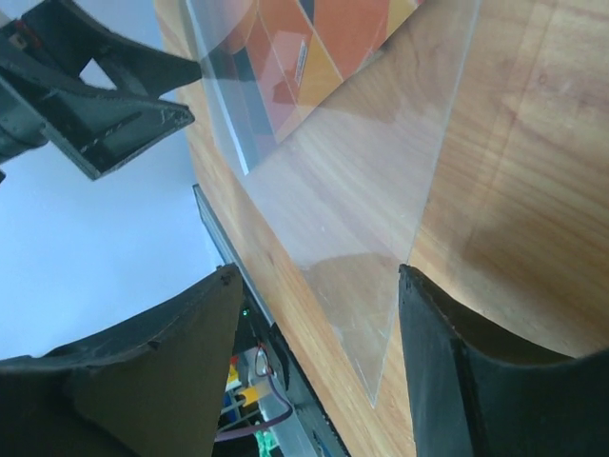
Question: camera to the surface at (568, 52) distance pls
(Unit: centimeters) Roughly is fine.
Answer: Depth: 8 centimeters.

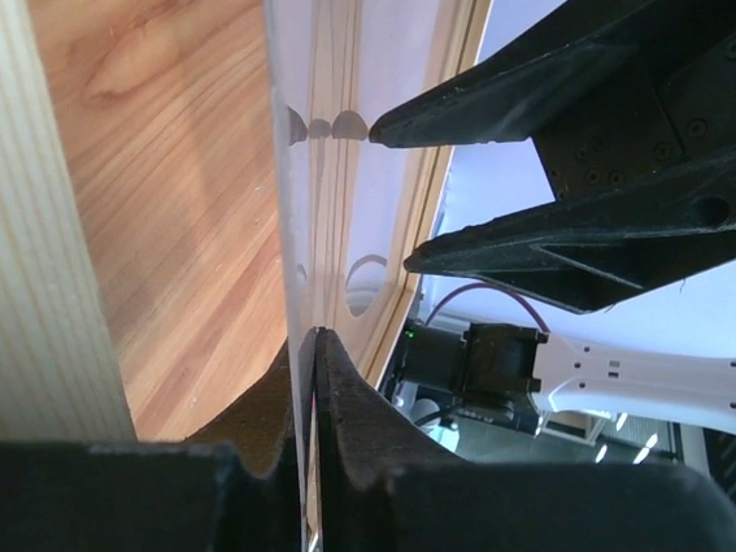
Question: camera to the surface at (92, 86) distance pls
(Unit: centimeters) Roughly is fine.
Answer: Depth: 11 centimeters.

